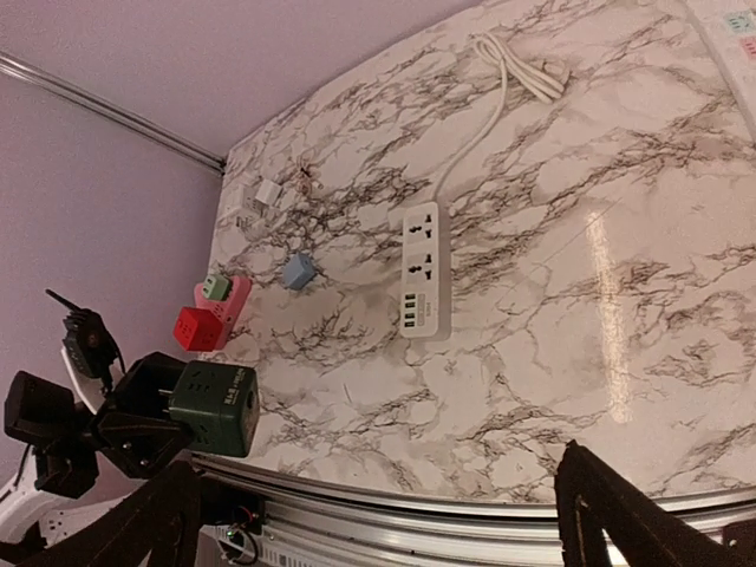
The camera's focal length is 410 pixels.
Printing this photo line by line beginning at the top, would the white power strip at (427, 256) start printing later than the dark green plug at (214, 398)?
no
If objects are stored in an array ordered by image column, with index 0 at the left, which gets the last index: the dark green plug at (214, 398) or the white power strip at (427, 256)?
the white power strip
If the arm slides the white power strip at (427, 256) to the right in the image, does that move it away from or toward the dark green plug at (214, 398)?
away from
